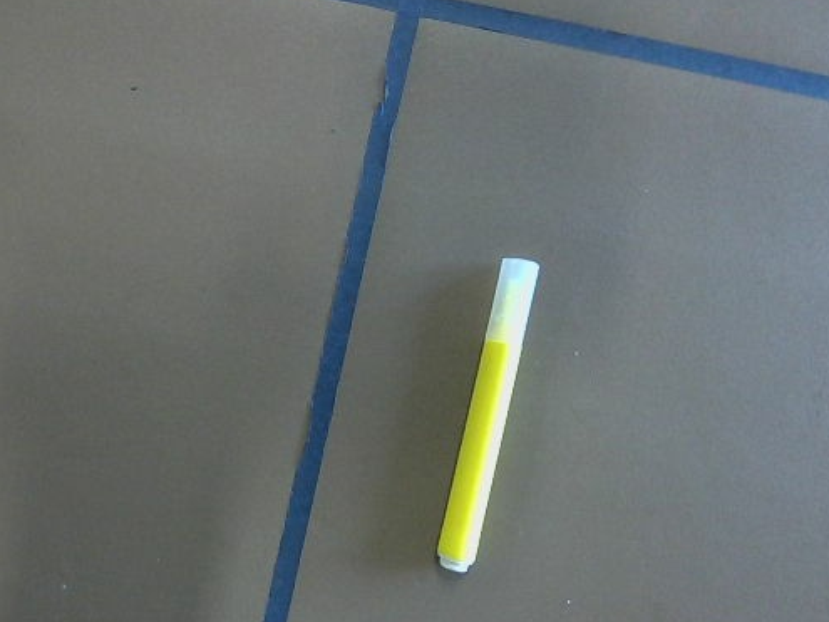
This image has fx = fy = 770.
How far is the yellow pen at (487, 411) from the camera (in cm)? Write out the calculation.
Actual size ≈ 13.3 cm
Endpoints: (452, 571), (521, 258)
Apparent size = sqrt((521 - 452)^2 + (571 - 258)^2) = 321 px
Distance = focal length * actual size / apparent size = 770 * 13.3 / 321 = 31.9 cm
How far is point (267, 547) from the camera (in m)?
0.34
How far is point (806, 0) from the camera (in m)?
0.33
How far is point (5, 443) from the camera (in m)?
0.34
